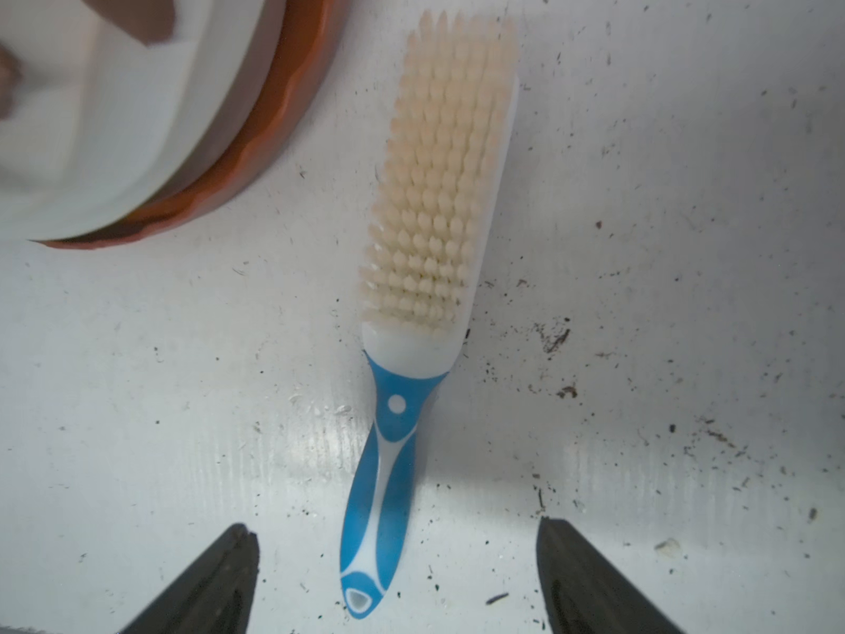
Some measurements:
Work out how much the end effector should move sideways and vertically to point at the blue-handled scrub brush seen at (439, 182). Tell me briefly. Roughly 0.6 inches to the right and 3.0 inches up.
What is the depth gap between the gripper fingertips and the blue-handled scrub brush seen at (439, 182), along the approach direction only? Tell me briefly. 2.1 inches or so.
